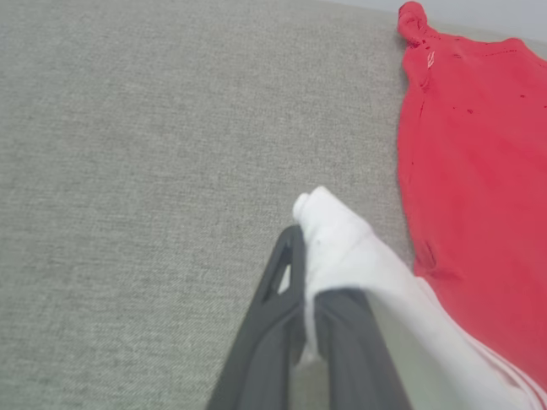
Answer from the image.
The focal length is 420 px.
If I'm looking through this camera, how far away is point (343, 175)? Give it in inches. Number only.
9.0

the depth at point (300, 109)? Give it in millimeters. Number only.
263

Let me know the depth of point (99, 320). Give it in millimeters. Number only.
176

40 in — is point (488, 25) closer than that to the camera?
yes

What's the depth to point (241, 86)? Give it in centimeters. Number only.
27.3

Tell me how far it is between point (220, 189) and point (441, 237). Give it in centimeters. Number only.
11.7

